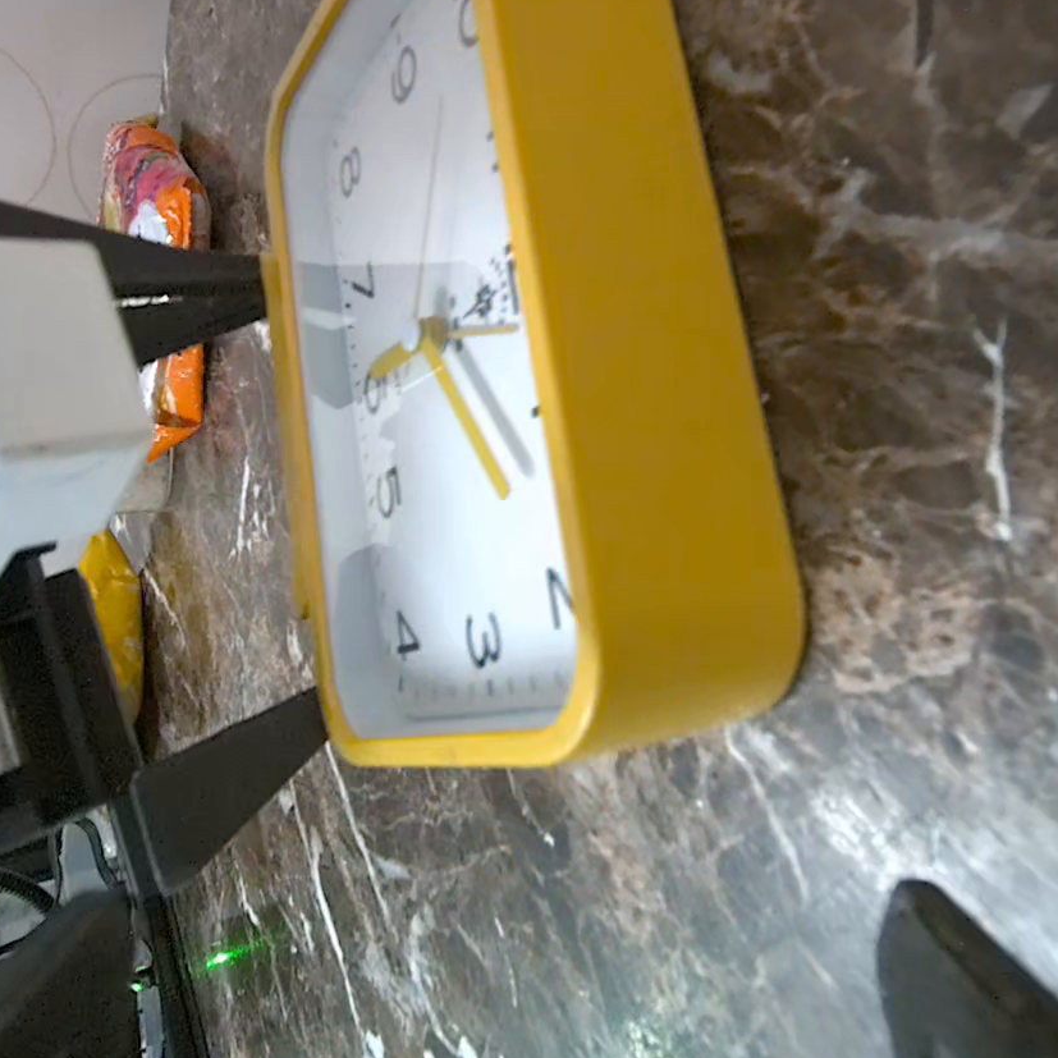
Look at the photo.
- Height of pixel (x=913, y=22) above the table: 0 centimetres
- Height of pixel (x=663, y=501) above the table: 3 centimetres
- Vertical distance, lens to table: 11 centimetres
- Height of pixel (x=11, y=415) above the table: 10 centimetres
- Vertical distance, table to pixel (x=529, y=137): 4 centimetres
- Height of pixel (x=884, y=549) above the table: 0 centimetres
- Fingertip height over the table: 6 centimetres
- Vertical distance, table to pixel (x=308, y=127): 4 centimetres
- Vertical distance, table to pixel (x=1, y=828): 10 centimetres
